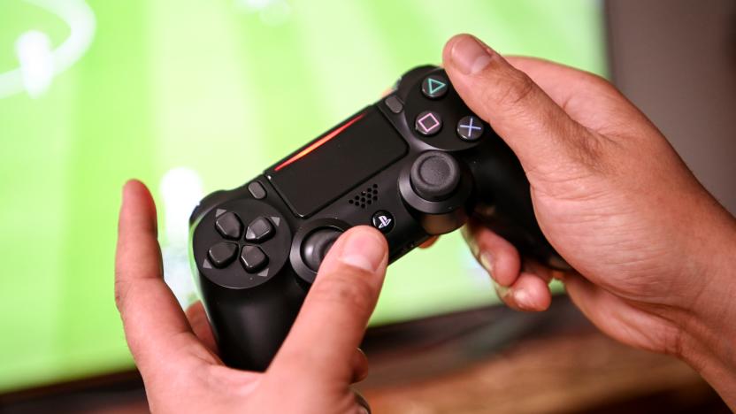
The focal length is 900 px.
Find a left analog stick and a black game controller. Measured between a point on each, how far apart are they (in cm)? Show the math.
Left analog stick: pixel (318, 246), depth ~ 37.2 cm
Black game controller: pixel (349, 188), depth ~ 39.1 cm
Gap in the image plane ~ 2.7 cm
Depth gap = 39.1 - 37.2 = 1.9 cm
Total distance = sqrt(gap in the image plane**2 + depth gap**2) = sqrt(2.7**2 + 1.9**2) = 3.3 cm
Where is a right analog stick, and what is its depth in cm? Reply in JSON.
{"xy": [434, 175], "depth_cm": 38.5}
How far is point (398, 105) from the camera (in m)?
0.41
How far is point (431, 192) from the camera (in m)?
0.38
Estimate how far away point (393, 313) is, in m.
0.54
